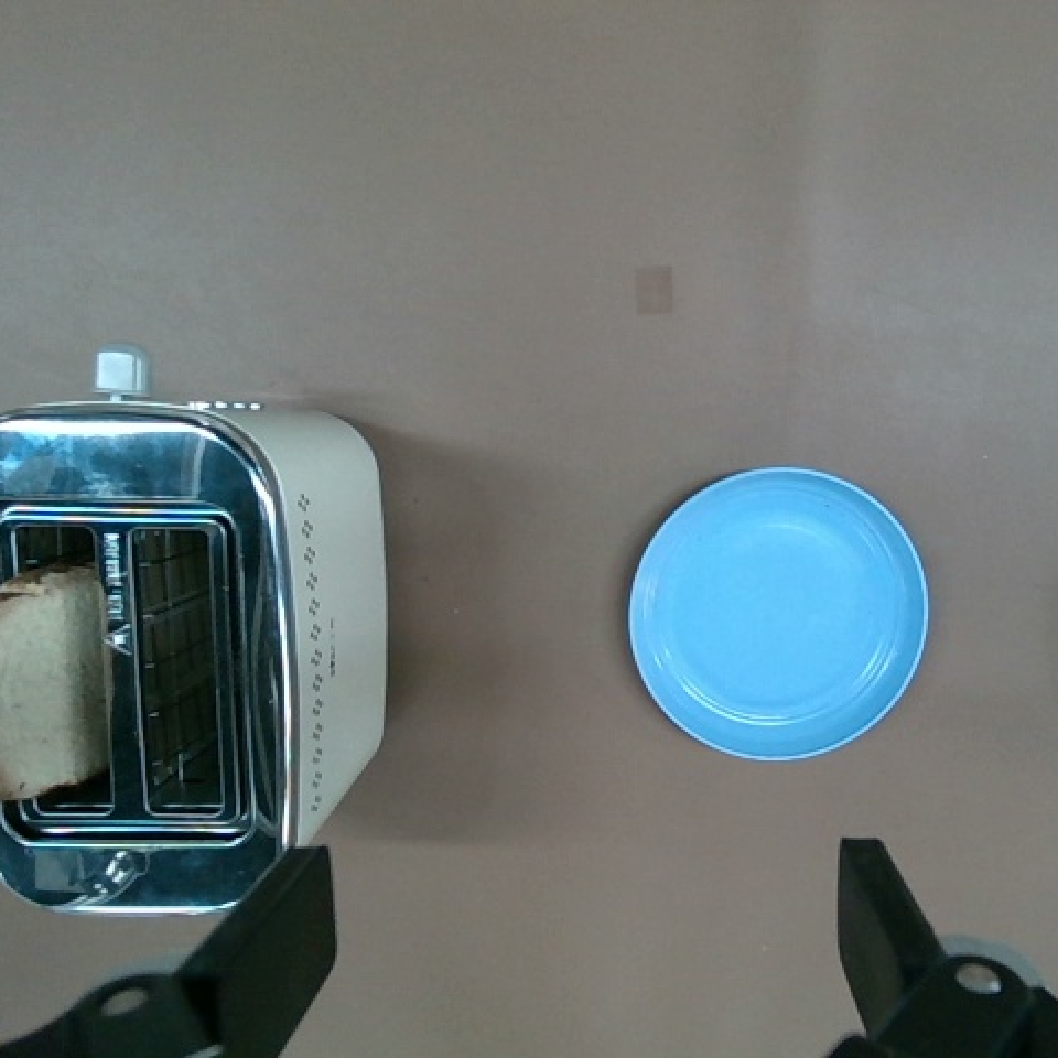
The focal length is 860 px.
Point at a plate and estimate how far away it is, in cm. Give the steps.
Position in the image: (779, 600)
Opposite edges: (629, 613), (926, 613)
Span in pixels = 926 - 629 = 297 px
Actual span ≈ 19.8 cm
Depth = focal length · actual span / span in pixels = 860 · 19.8 / 297 = 57.3 cm
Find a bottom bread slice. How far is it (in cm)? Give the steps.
Position in the image: (18, 649)
Opposite edges: (22, 576), (22, 796)
Span in pixels = 796 - 576 = 220 px
Actual span ≈ 9.8 cm
Depth = focal length · actual span / span in pixels = 860 · 9.8 / 220 = 38.3 cm
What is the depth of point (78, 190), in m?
0.534
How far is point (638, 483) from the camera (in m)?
0.570
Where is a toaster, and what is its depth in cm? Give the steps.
Position in the image: (225, 519)
Opposite edges: (160, 404), (180, 911)
Span in pixels = √((180 - 160)² + (911 - 404)²) = 507 px
Actual span ≈ 24.6 cm
Depth = focal length · actual span / span in pixels = 860 · 24.6 / 507 = 41.7 cm
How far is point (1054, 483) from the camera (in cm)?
57.8
